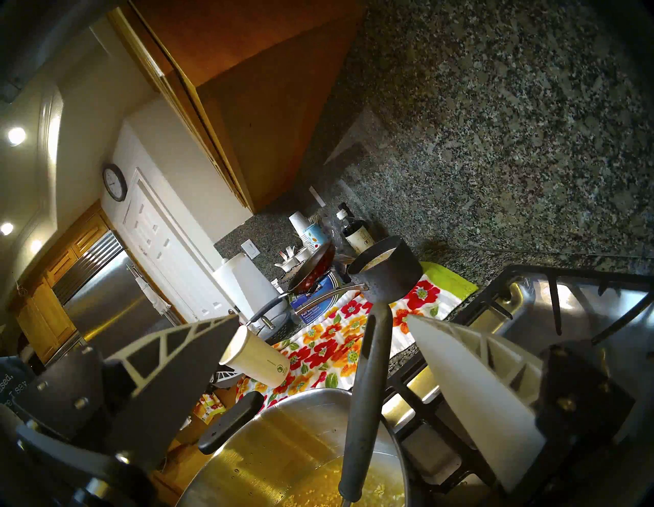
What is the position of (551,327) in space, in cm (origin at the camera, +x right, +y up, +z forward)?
(26.3, -8.8, 24.1)

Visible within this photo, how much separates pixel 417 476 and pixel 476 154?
406 mm

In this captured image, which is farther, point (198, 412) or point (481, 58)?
point (198, 412)

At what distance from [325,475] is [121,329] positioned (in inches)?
102.12

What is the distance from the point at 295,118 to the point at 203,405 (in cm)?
253.8

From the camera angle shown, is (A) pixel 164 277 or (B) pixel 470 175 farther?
(A) pixel 164 277

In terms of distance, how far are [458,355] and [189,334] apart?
0.089 m

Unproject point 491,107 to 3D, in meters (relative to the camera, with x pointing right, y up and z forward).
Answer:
(0.212, 0.181, 0.273)

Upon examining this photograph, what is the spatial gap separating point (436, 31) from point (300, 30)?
176 mm

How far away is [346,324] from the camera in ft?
1.867

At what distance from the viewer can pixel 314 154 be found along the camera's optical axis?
892 mm

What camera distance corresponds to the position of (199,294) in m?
1.837

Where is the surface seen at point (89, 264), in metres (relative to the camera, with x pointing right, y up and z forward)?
(-2.108, -0.114, 1.925)

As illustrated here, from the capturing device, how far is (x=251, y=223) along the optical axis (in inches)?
60.81

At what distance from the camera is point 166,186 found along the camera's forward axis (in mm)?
1476

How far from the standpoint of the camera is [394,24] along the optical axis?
29.6 centimetres

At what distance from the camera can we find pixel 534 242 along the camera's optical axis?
344 mm

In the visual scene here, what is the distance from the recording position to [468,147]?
34.5 cm

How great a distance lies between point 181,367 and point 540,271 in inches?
15.33

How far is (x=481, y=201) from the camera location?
0.392 m

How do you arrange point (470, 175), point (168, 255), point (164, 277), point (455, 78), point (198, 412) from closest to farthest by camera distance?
point (455, 78) → point (470, 175) → point (168, 255) → point (164, 277) → point (198, 412)

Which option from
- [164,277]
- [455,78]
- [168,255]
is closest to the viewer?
[455,78]

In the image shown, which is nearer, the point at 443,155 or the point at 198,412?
the point at 443,155
